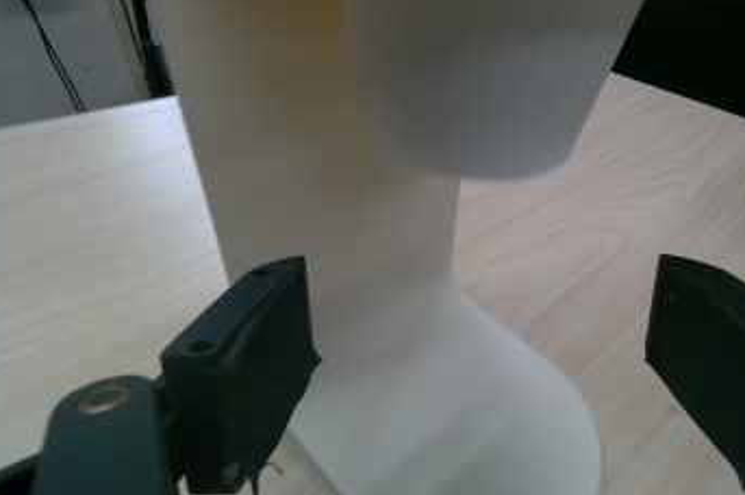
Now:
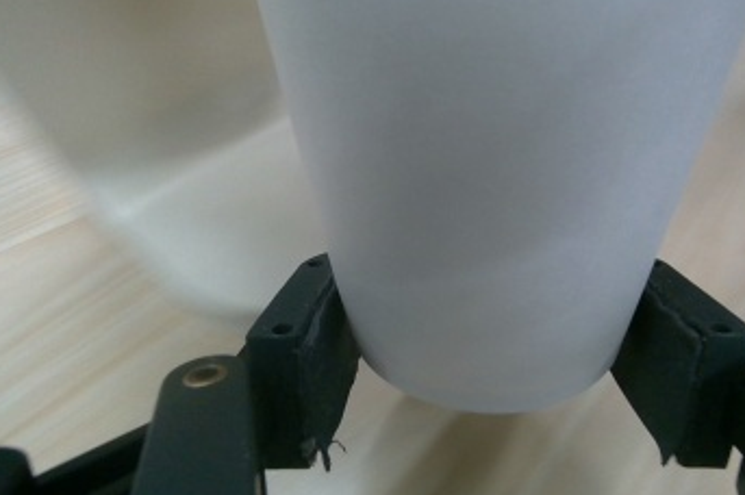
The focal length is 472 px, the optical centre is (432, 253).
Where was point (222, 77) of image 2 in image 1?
[376, 306]
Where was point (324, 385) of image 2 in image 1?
on the gripper
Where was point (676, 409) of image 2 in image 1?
on the gripper
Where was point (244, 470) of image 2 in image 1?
on the gripper
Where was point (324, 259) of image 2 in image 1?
on the gripper
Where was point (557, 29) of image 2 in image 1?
out of view
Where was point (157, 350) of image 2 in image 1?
out of view
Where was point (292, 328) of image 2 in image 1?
on the gripper
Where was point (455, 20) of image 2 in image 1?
out of view
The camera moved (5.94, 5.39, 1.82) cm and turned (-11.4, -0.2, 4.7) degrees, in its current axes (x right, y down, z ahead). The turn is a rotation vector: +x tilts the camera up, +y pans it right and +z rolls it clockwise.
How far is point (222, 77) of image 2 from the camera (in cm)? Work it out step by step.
Same point in image 1: (376, 306)
Lens distortion: small
Corrected for the turn = (376, 306) rotated by (11.4, 0.2, -4.7) degrees = (379, 216)
Disparity in x = 379 - 222 = 157 px
Pixels from centre = 379 - 432 = -53 px
Depth = (focal length * move right - pixels from centre * move ahead) / disparity = (472 * 5.94 - (-53) * 1.82) / 157 = (2803.68 - (-96.46)) / 157 = 2900.14 / 157 = 18.5 cm
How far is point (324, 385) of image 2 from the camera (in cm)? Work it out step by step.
Same point in image 1: it moves with the camera, so can't triangulate
Depth ≈ 7.8 cm
